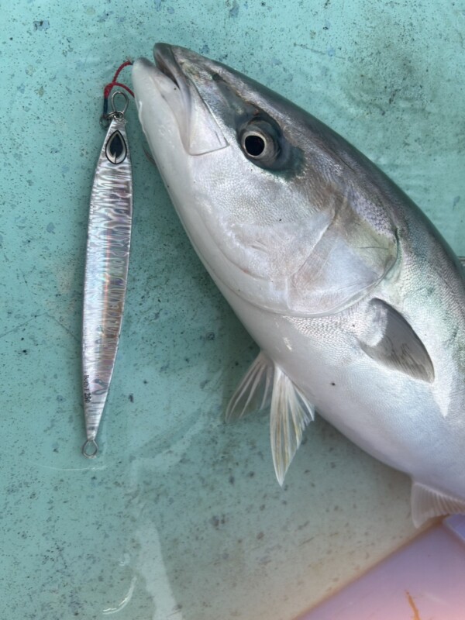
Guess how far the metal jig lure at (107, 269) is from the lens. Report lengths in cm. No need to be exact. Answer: Approximately 43 centimeters.
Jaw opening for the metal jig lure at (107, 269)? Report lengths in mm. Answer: Approximately 21 millimeters.
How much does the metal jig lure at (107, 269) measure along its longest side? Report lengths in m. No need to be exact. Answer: Approximately 0.20 meters.
